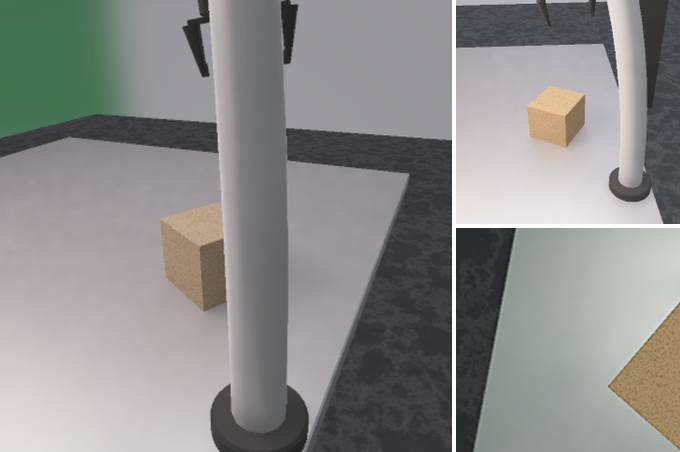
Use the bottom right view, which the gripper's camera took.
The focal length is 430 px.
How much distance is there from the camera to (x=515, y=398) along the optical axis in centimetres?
40.6

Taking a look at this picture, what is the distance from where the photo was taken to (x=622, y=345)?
1.241 feet

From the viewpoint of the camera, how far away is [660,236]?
1.202 feet

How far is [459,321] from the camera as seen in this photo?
1291 millimetres

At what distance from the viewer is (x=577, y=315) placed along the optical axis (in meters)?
0.388

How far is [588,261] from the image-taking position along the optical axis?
1.258 feet
